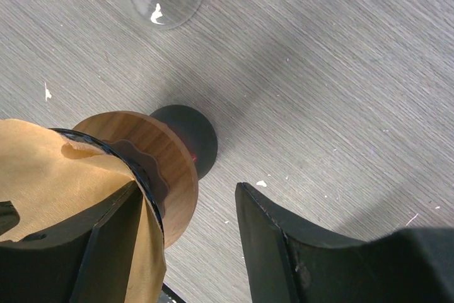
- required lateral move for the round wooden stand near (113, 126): left
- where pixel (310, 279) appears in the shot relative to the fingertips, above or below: below
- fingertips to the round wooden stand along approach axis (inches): 1.6
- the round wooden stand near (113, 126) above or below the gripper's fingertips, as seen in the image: above
